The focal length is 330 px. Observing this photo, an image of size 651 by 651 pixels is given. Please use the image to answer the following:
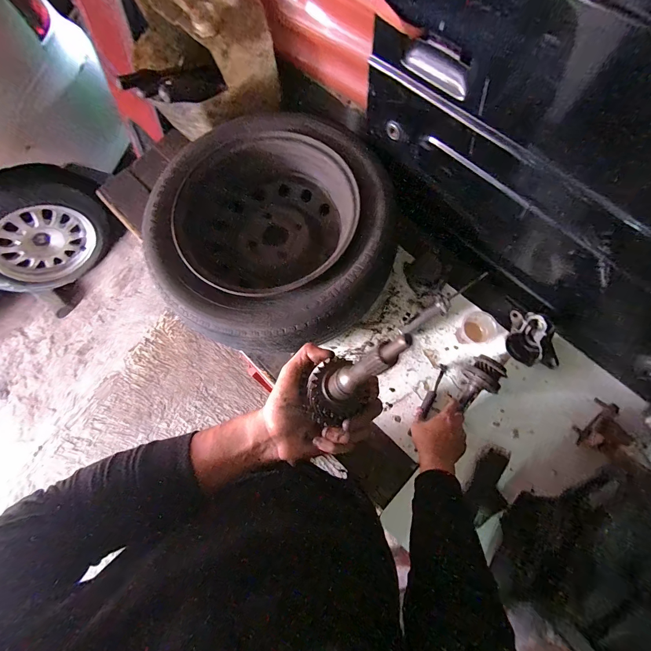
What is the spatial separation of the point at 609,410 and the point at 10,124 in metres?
1.926

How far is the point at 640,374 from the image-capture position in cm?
60.7

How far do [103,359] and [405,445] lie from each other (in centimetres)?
150.7

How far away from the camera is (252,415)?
1.104 ft

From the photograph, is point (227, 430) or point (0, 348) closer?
point (227, 430)

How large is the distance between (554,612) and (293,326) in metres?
0.573

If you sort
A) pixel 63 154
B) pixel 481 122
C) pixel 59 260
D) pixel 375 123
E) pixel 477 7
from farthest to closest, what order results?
pixel 59 260
pixel 63 154
pixel 375 123
pixel 481 122
pixel 477 7

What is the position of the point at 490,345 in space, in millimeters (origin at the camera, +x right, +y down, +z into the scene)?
(370, 45, 733)

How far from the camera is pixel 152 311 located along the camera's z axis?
156.7 centimetres

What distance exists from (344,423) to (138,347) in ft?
4.656

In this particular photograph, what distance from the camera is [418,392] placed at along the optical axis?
71.8cm

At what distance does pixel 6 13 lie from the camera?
3.294 feet

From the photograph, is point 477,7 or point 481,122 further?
point 481,122

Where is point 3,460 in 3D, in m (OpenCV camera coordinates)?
(-1.474, 0.616, 1.492)

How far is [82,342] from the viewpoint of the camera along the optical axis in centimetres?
160.3

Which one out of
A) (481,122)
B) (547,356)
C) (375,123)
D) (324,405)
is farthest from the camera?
(547,356)

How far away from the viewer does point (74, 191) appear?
1415mm

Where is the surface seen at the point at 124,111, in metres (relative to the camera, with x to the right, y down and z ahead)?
(-0.681, -0.726, 1.107)

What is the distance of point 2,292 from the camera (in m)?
1.489

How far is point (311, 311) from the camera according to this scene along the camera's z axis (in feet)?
1.964

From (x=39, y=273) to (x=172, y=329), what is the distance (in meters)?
0.712

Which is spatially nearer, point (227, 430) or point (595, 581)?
point (227, 430)

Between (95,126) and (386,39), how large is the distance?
1402 mm
